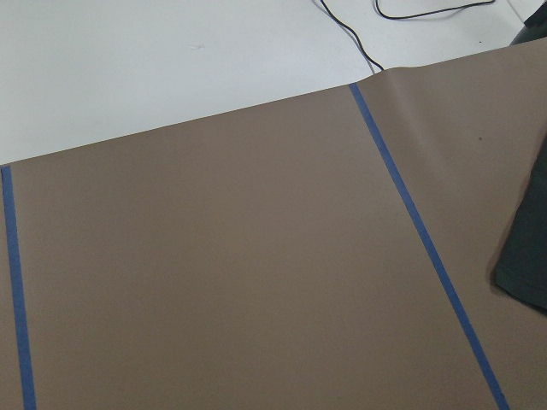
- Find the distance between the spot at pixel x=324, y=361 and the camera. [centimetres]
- 37.0cm
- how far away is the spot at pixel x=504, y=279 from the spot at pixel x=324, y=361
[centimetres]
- 20.7cm
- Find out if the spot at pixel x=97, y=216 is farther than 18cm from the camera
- Yes
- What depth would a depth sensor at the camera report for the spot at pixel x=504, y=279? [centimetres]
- 40.9cm
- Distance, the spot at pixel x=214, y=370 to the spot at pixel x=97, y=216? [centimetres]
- 19.2cm
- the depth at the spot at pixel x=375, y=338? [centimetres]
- 38.0cm
